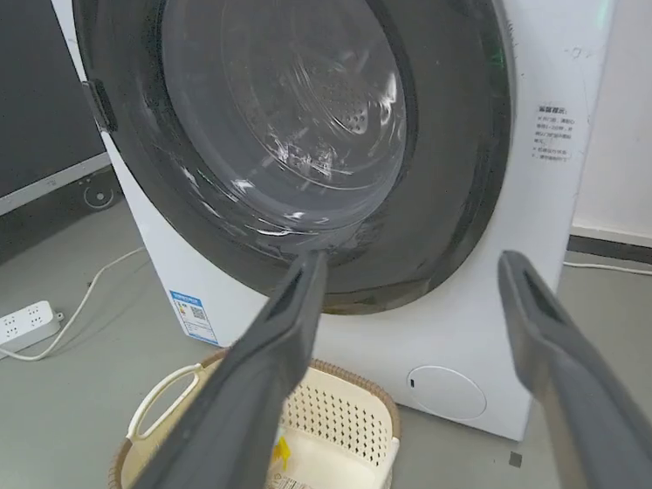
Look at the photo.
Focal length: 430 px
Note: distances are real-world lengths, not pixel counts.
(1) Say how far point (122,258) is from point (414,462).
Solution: 0.896 metres
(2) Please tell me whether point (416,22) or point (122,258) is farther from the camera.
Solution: point (122,258)
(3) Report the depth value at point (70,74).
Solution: 1.200 metres
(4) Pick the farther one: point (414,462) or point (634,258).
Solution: point (634,258)
